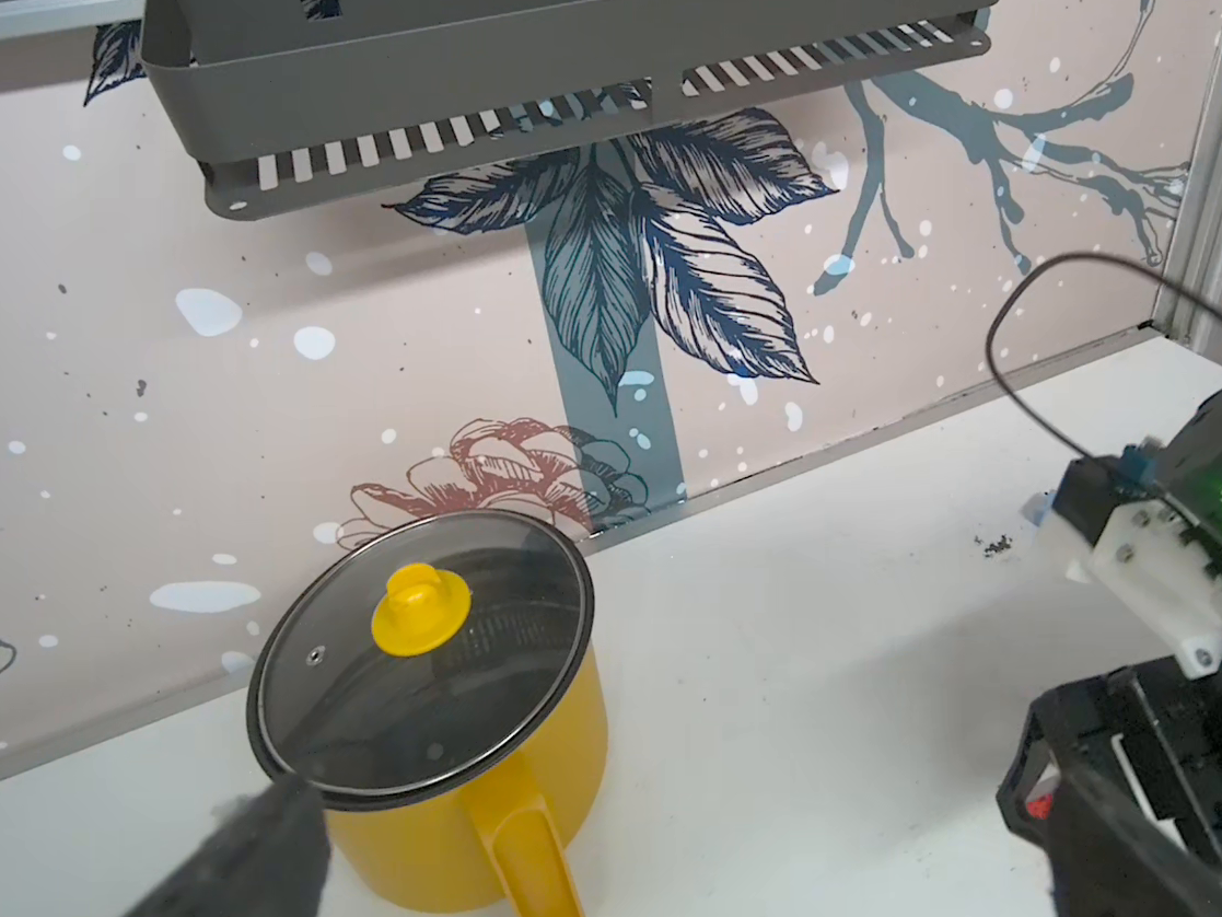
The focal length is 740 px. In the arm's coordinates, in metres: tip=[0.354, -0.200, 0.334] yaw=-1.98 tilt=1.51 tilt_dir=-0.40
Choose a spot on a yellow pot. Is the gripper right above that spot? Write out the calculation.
Yellow pot: pixel (426, 697)
Spot straight below the gripper: below the picture
Error right in the picture ≈ -0.136 m
Error up in the picture ≈ 0.171 m
Picture right, in the arm's axes = (cos(yaw), sin(yaw)) = (cos(-1.98), sin(-1.98)) = (-0.398, -0.917)
Picture up, in the arm's axes = (-sin(yaw), cos(yaw)) = (0.917, -0.398)
Move = error right × picture right + error up × picture up = -0.136 × (-0.398, -0.917) + 0.171 × (0.917, -0.398) = (0.211, 0.057) m
Goal = tip + move = (0.354, -0.200) + (0.211, 0.057) = (0.565, -0.143) m
Distance to move = √(0.211² + 0.057²) = 0.219 m
Lined up (within 0.02 m)? 0.219 ≥ 0.02, so no
